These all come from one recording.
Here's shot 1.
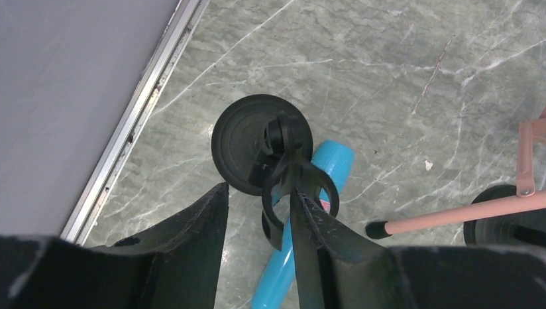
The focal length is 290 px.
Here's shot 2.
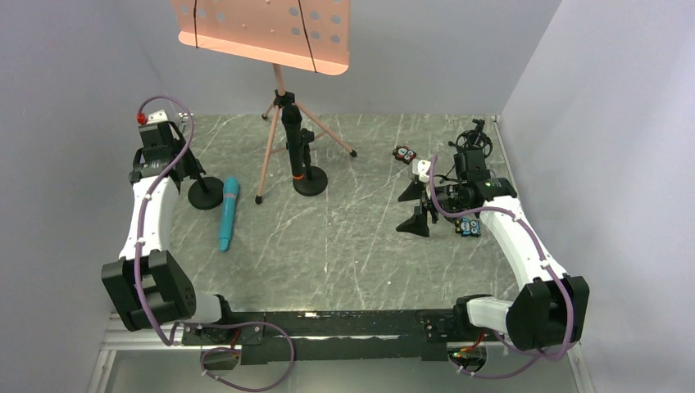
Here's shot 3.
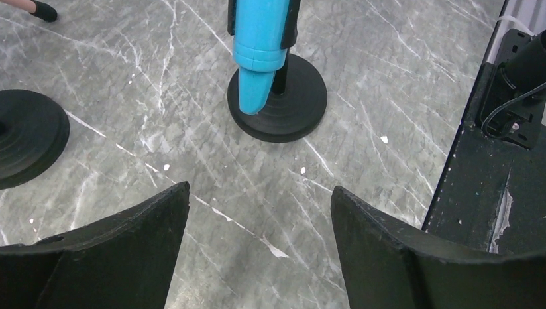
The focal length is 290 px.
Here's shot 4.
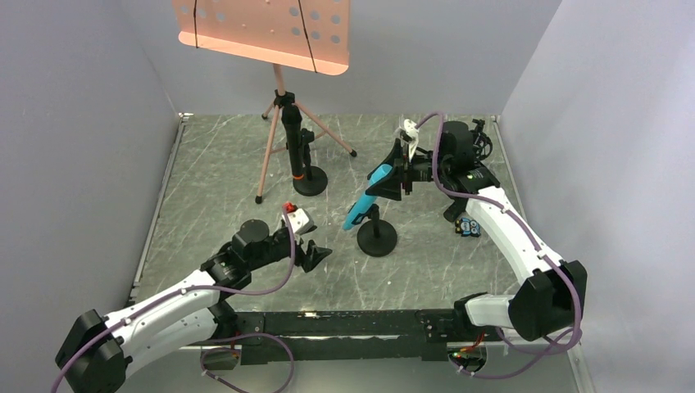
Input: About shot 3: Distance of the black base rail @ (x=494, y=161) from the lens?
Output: 13 inches.
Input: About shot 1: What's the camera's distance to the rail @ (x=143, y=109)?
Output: 13 inches.
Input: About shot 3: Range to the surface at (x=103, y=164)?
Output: 11 inches.
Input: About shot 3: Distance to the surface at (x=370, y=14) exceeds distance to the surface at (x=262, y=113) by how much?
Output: 4 inches.
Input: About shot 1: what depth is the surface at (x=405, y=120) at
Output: 14 inches.
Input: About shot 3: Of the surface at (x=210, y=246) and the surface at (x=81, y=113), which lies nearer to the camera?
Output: The surface at (x=210, y=246).
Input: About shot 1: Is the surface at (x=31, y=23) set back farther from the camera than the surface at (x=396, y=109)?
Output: No.
